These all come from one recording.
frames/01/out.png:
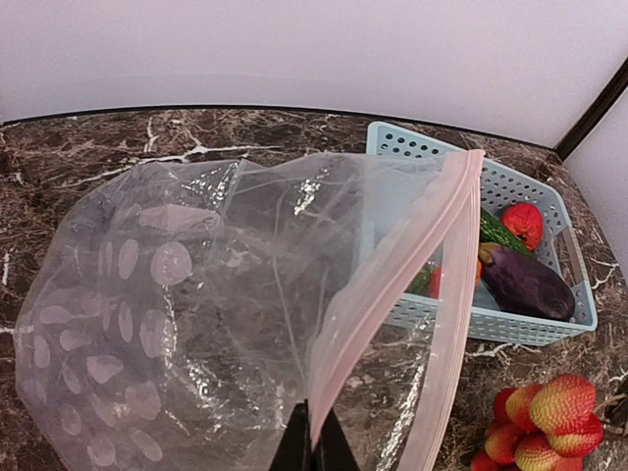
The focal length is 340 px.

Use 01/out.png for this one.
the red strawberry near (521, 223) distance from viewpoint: 37 centimeters.
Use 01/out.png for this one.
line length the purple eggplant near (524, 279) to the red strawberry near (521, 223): 10 centimeters.
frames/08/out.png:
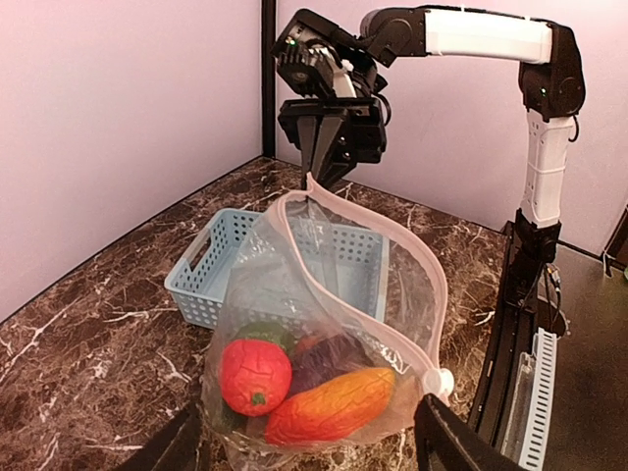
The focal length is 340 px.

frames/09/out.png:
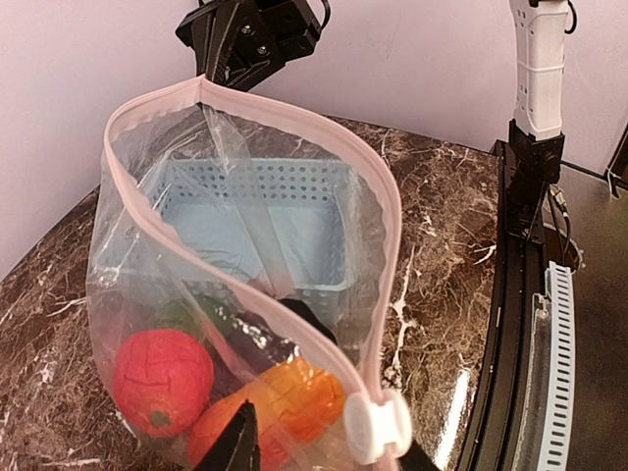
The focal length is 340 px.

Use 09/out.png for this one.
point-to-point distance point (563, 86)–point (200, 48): 68 centimeters.
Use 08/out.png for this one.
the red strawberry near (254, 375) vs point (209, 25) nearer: The red strawberry near (254, 375).
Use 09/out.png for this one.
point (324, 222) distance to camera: 46 centimeters.
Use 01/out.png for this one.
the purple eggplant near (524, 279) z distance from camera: 31 centimeters.
